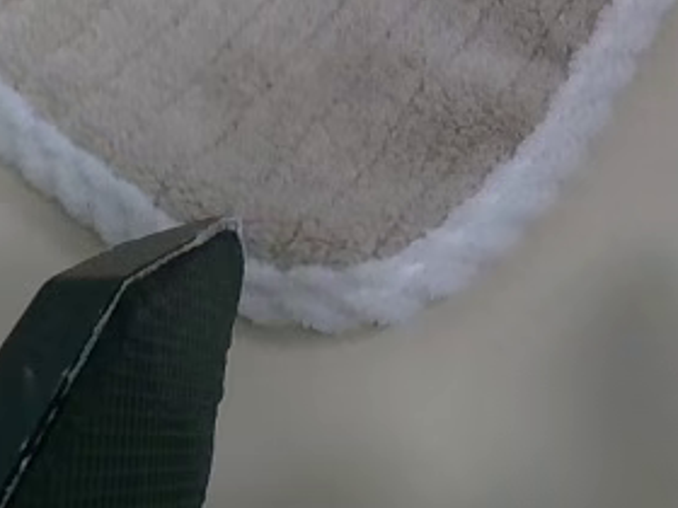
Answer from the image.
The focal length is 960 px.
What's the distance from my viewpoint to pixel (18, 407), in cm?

~6.7 centimeters

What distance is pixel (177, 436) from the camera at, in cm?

~8.5 centimeters

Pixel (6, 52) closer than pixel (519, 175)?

No

